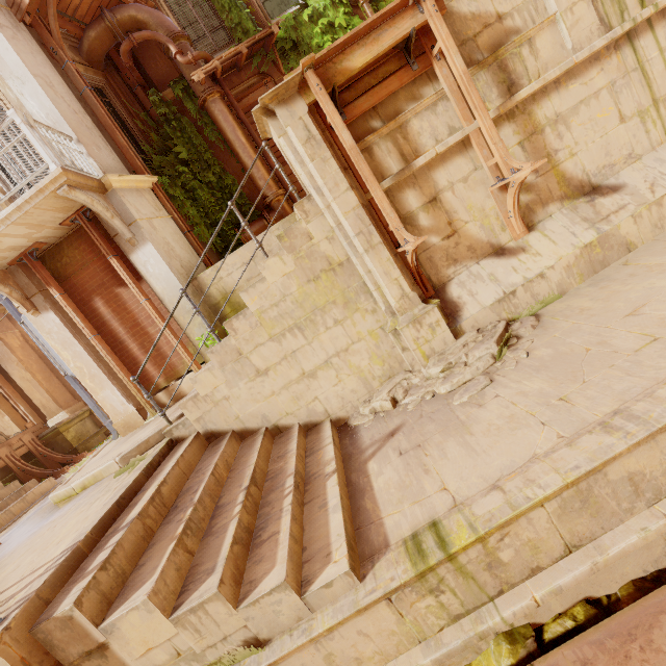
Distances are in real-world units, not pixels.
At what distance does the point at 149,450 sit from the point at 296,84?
5881 millimetres

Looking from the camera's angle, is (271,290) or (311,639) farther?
(271,290)

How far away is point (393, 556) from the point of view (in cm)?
275

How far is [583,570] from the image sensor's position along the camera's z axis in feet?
8.36

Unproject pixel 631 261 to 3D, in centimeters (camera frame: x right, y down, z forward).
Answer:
(431, -103, 481)

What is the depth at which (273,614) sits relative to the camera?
2.69 meters

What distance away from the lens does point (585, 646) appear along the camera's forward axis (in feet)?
7.25

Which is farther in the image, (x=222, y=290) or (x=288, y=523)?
(x=222, y=290)

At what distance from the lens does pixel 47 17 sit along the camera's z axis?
7.09m

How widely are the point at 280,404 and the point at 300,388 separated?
1.36ft

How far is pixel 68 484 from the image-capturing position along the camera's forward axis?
593cm

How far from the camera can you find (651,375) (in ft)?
9.55

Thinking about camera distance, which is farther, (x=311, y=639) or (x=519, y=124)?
(x=519, y=124)

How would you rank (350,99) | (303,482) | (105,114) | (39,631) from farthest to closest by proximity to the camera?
(105,114) → (350,99) → (303,482) → (39,631)

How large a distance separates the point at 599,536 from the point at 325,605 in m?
2.27

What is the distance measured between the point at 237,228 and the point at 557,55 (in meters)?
7.21

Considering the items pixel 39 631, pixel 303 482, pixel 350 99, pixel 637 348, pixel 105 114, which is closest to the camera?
pixel 39 631

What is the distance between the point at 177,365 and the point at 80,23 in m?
8.26

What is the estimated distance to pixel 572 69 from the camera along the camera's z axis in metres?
4.95

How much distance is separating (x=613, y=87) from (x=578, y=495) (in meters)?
6.02

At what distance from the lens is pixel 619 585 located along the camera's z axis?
9.02 ft

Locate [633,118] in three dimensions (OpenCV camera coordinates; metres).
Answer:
(4.62, -3.31, 5.12)

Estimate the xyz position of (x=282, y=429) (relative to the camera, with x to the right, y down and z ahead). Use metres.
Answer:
(-0.83, 1.59, 5.49)
